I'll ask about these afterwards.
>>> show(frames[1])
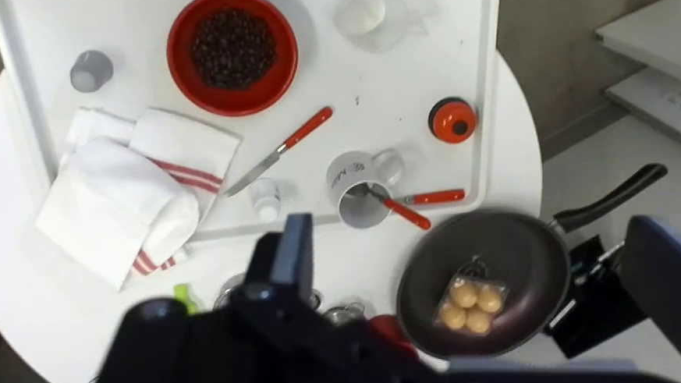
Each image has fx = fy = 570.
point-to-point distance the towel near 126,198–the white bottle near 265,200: 199 mm.
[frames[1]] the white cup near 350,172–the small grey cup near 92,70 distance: 371 mm.
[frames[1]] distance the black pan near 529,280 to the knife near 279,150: 490 mm.
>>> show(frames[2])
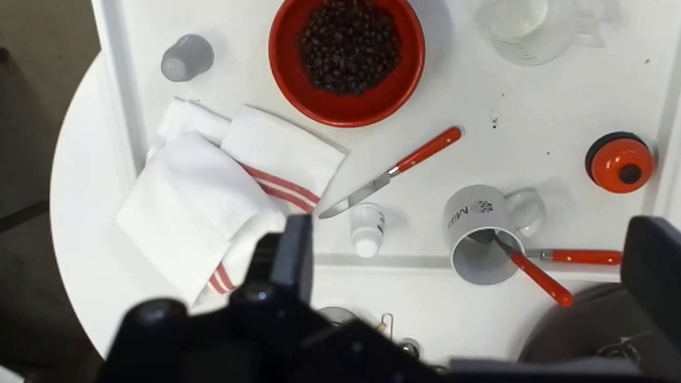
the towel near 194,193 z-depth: 673 mm.
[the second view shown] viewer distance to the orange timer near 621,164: 638 mm.
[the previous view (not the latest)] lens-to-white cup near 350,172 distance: 852 mm.
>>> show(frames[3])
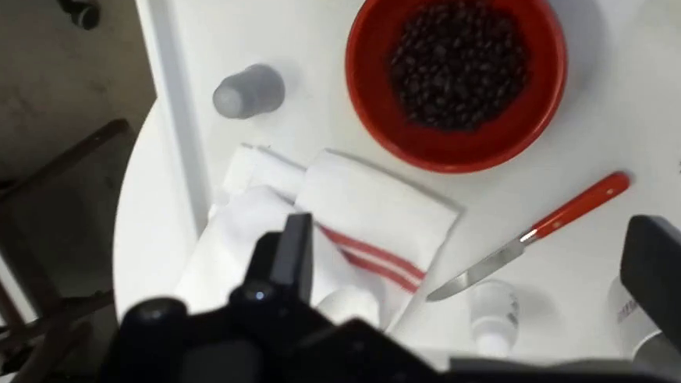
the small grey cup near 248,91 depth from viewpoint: 481 mm.
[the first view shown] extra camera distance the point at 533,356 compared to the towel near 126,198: 310 mm.
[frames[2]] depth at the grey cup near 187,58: 613 mm.
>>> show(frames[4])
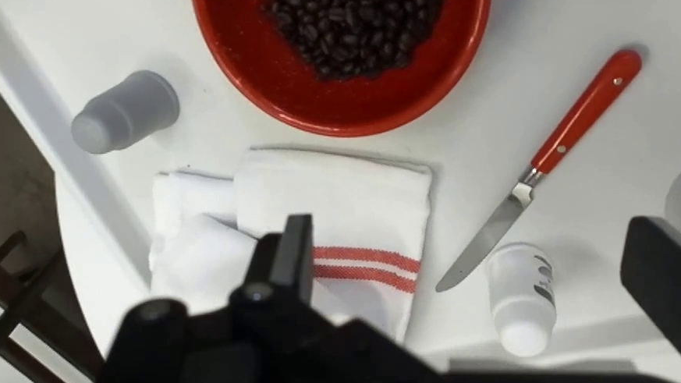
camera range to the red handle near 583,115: 336 mm.
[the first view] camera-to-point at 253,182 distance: 868 mm.
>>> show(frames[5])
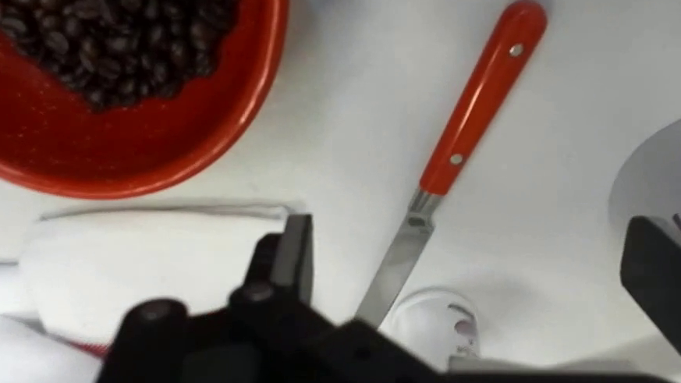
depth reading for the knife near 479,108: 231 mm.
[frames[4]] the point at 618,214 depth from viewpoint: 368 mm.
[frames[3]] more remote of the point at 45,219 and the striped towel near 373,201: The point at 45,219.
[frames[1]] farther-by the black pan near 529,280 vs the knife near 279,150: 144 mm.
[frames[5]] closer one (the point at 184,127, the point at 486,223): The point at 184,127.
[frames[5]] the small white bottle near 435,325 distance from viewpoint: 303 mm.
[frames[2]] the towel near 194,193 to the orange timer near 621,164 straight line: 489 mm.
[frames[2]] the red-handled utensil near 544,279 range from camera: 642 mm.
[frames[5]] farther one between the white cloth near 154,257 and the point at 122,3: The white cloth near 154,257.
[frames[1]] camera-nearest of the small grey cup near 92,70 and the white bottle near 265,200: The small grey cup.
